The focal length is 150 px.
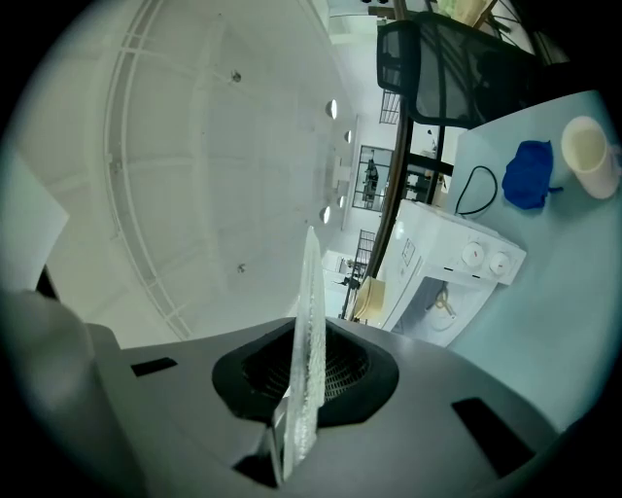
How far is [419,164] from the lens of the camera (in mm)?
621

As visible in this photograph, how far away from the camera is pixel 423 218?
27.0 cm

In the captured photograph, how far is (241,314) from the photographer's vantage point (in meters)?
2.681

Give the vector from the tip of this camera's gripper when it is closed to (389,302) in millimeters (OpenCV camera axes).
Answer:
(221, 105, 254)

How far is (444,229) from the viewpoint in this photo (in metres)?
0.200

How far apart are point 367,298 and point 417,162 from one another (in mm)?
745

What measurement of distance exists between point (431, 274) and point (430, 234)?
9.1 centimetres

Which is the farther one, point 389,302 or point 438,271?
point 389,302

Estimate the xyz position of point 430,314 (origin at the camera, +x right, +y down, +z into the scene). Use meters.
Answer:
(0.429, 0.249, 0.416)

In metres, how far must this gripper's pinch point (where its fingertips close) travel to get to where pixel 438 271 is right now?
0.305

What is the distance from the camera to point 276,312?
292.8 centimetres

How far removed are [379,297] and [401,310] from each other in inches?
4.15

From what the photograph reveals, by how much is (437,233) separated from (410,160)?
67.8 cm

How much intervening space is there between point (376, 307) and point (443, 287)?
249mm

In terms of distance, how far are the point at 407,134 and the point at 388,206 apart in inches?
15.64

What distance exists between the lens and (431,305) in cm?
42.2

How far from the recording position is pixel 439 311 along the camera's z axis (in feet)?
1.215

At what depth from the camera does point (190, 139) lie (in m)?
1.568

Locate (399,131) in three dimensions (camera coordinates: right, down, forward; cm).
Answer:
(45.7, -58.5, 57.5)

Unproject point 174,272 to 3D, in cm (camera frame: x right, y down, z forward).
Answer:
(-222.1, 44.5, 186.4)

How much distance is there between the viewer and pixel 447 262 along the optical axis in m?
0.226
